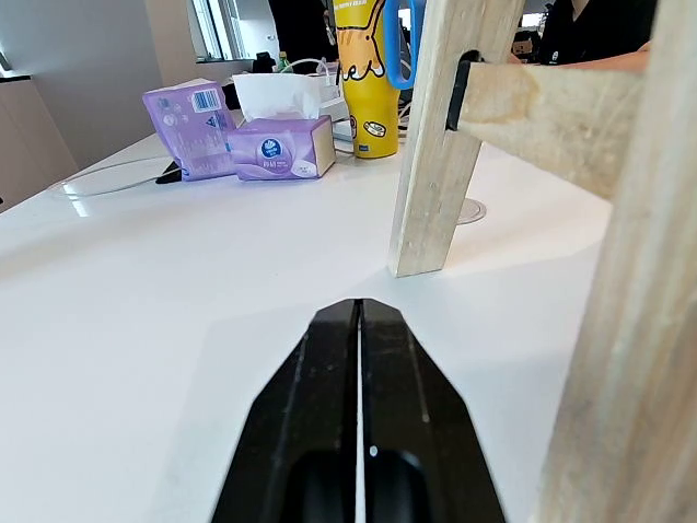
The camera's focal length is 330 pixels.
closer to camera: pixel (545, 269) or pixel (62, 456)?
pixel (62, 456)
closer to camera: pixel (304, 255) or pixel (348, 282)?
pixel (348, 282)
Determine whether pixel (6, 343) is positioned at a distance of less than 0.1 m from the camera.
no
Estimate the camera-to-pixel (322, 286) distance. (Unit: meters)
~0.232 m
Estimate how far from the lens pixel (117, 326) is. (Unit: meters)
~0.221 m
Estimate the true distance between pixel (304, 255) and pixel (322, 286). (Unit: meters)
~0.051 m
